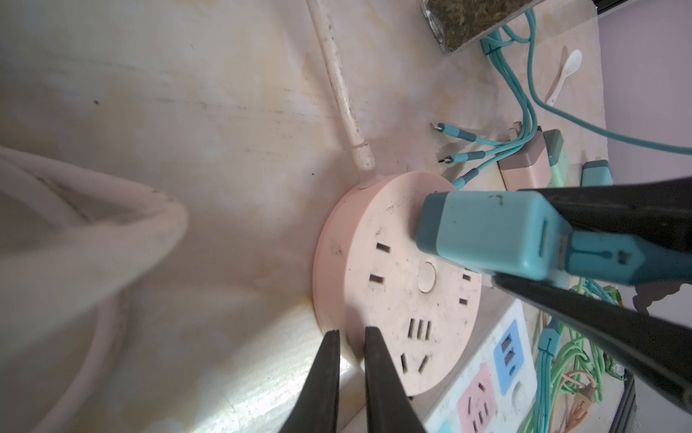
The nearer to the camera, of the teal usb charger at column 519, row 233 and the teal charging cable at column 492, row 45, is the teal usb charger.
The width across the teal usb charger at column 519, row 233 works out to 3 centimeters.
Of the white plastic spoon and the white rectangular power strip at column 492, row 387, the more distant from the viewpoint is the white plastic spoon.
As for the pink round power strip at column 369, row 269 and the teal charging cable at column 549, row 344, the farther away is the teal charging cable.
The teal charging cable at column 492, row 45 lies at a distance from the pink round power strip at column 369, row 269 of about 22 centimeters.
